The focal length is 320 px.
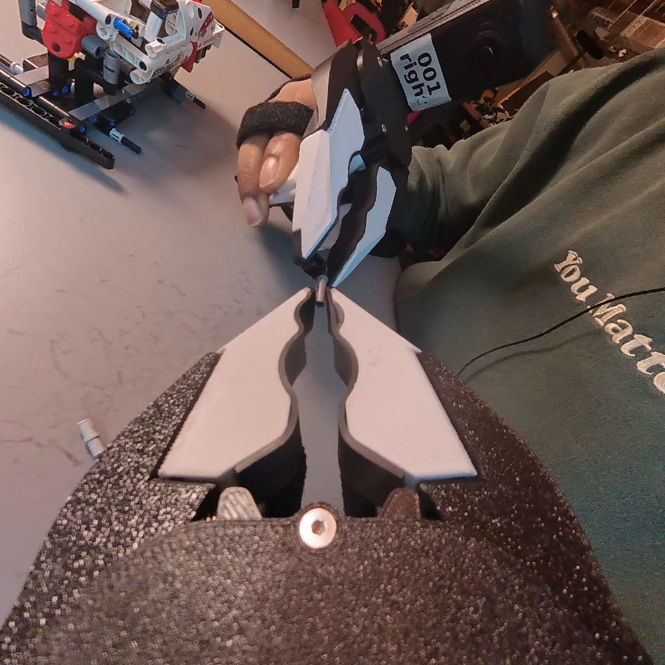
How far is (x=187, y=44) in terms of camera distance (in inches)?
9.50

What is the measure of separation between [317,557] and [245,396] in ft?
0.135

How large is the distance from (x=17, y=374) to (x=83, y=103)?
199 mm

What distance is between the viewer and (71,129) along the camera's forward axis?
0.191 m

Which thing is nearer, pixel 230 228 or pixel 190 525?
pixel 190 525

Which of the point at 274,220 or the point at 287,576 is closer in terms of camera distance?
the point at 287,576

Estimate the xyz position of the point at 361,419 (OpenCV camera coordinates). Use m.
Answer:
(0.007, 0.021, 0.076)

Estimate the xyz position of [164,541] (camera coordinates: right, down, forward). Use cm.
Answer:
(-2.7, 3.3, 5.1)

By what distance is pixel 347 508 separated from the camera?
0.190m

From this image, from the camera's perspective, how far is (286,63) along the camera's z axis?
1.719ft

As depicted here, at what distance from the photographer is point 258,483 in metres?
0.067

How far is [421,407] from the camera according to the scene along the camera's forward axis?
0.080m

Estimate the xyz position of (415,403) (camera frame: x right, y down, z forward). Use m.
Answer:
(0.021, 0.018, 0.081)

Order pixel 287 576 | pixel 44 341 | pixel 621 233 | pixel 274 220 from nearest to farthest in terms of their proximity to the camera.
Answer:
pixel 287 576, pixel 44 341, pixel 621 233, pixel 274 220

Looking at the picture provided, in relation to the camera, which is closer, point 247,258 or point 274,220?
point 247,258

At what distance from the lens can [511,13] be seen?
0.505 ft

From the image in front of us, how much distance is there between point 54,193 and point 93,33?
10.3 cm

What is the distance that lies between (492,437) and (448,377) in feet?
0.066

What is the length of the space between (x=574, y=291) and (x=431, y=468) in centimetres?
22.4

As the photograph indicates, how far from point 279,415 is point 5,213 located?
195 millimetres

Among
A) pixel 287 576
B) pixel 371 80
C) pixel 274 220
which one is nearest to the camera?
pixel 287 576

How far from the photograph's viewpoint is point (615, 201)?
237 mm

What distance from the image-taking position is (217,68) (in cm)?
39.5
